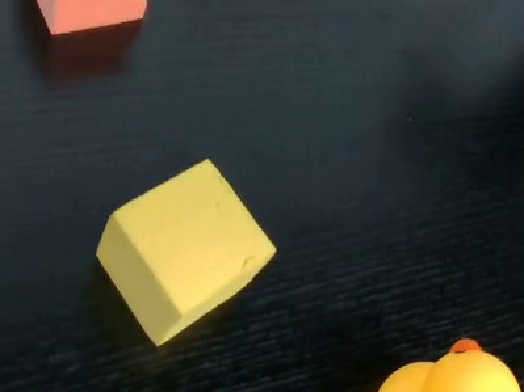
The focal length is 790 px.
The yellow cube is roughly 4.8 cm across.
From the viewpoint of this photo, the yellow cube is 23.0 cm away.
